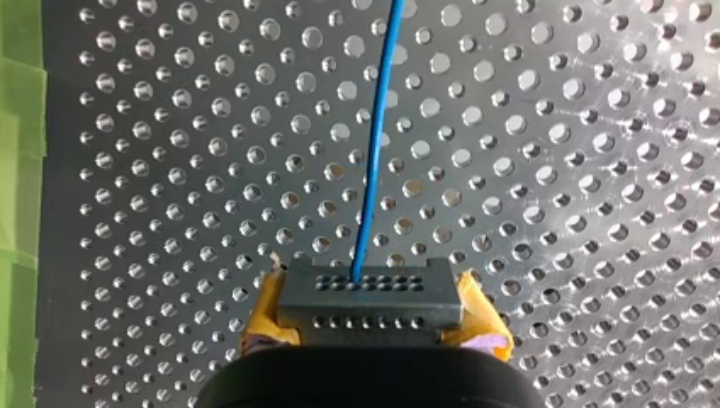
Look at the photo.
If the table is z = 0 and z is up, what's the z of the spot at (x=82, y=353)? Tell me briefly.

Its height is 0.0 cm.

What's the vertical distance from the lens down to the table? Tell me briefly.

It's 24.6 cm up.

